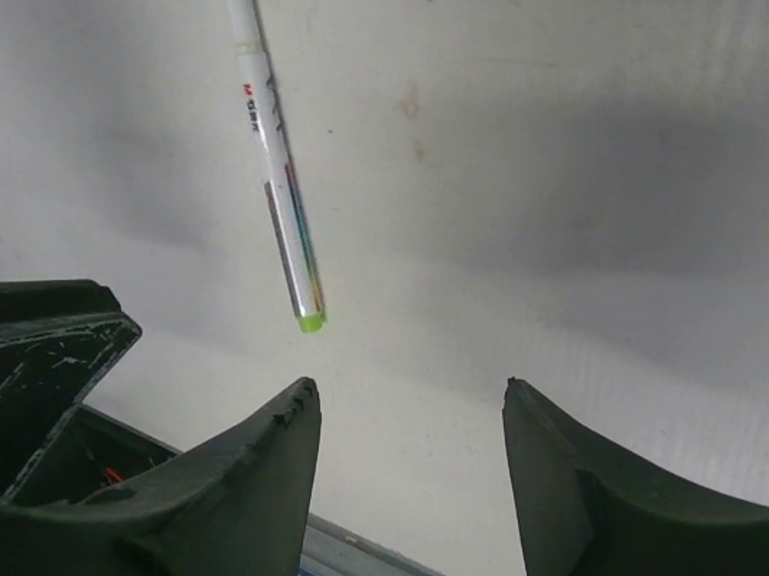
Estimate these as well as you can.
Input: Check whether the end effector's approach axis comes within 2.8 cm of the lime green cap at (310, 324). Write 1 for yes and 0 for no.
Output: 0
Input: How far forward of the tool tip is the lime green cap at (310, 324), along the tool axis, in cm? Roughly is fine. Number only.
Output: 6
